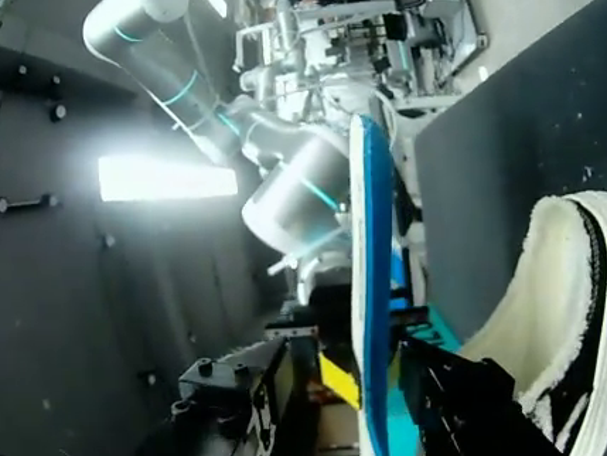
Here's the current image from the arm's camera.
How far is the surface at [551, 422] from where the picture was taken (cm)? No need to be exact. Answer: That's 9 centimetres.
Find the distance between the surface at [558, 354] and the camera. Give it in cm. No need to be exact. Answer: The depth is 9 centimetres.
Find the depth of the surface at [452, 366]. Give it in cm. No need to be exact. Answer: The surface at [452, 366] sits about 7 centimetres away.
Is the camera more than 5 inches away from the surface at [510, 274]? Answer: Yes.
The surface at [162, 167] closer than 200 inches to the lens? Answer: Yes.
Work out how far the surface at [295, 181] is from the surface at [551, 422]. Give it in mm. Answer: It's about 356 millimetres.
